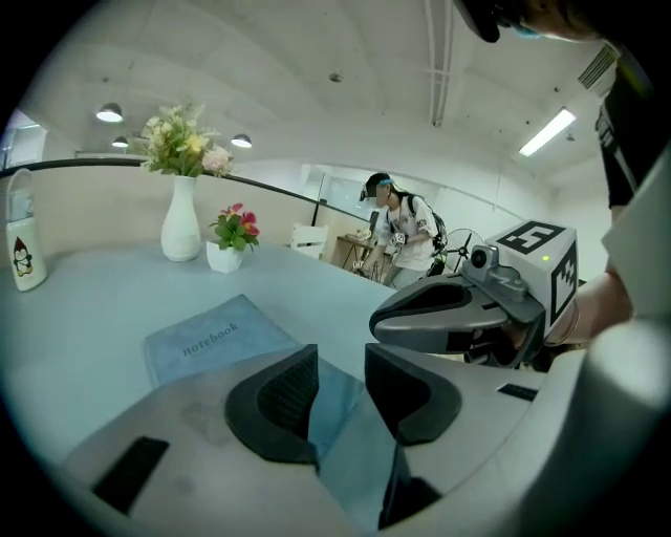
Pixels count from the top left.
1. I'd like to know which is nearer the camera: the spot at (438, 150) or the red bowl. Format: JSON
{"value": null}
2. depth of the spot at (281, 180) relative to the chair near (307, 240), how much more
In m, please. Format: JSON
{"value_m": 3.01}
3. What depth does the camera see the small flowerpot at (m)? Format: JSON
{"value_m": 0.30}
4. Which one is deeper in the image, the spot at (453, 243) or the spot at (281, 222)? Format: JSON
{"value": "spot at (453, 243)"}
